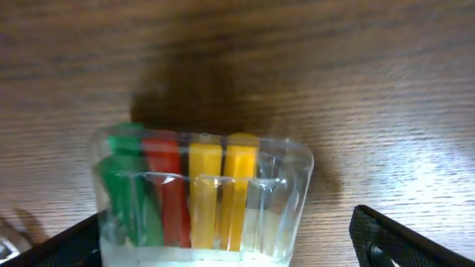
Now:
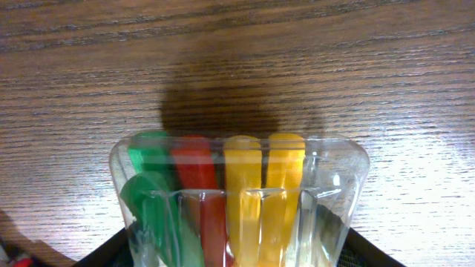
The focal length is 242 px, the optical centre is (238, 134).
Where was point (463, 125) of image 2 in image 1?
[449, 131]
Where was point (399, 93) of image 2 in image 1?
[388, 104]
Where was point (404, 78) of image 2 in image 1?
[391, 90]
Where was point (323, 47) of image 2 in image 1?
[316, 65]
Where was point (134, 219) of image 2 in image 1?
moved
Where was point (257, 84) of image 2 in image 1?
[257, 100]
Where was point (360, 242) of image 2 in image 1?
on the gripper
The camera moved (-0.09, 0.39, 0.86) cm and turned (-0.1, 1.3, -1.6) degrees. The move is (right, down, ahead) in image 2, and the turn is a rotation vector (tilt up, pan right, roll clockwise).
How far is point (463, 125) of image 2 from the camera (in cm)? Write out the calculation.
In image 1: (449, 131)
Lens distortion: small
Corrected for the turn = (449, 131) rotated by (0.1, -1.3, 1.6) degrees = (440, 136)
Shift in x = 440 - 463 = -23 px
Pixels from centre = 440 - 238 = 202 px
Depth = (focal length · move right - pixels from centre · move ahead) / shift = (242 · (-0.09) - 202 · 0.86) / (-23) = (-21.78 - 173.72) / (-23) = -195.5 / (-23) = 8.5 cm
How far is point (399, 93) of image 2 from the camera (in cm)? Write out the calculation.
In image 1: (388, 104)
Lens distortion: small
Corrected for the turn = (388, 104) rotated by (0.1, -1.3, 1.6) degrees = (381, 108)
Shift in x = 381 - 399 = -18 px
Pixels from centre = 381 - 238 = 143 px
Depth = (focal length · move right - pixels from centre · move ahead) / shift = (242 · (-0.09) - 143 · 0.86) / (-18) = (-21.78 - 122.98) / (-18) = -144.76 / (-18) = 8.0 cm
